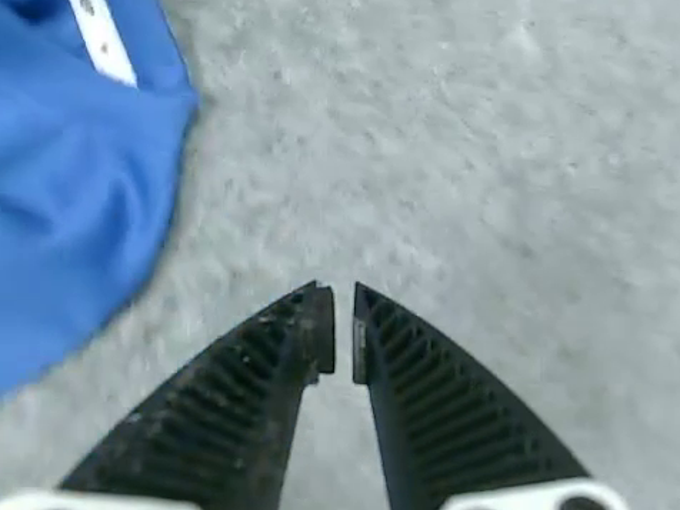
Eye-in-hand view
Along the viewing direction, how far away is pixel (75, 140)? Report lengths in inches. It's 8.6 inches away.
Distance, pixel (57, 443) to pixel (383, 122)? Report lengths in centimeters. It's about 16.6 centimeters.
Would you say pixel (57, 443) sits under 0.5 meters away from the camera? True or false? True
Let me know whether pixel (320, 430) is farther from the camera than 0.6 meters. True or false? False
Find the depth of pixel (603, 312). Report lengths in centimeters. That's 29.8 centimeters.
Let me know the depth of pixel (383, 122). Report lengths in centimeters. Pixel (383, 122) sits about 25.0 centimeters away.
